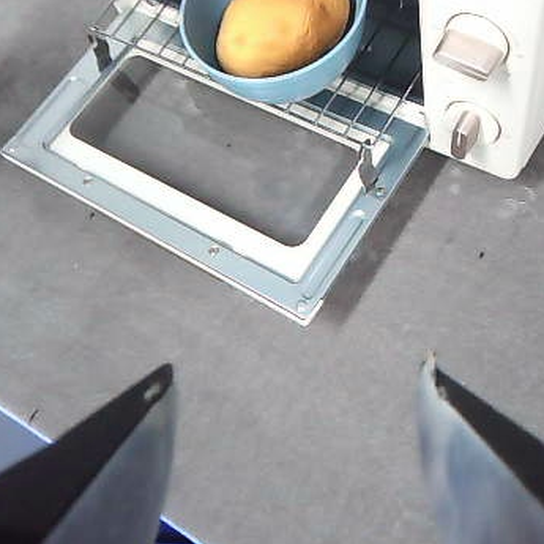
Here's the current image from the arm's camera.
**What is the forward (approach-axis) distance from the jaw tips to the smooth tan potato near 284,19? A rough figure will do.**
Approx. 34 centimeters.

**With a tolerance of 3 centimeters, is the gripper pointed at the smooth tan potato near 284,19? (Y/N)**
N

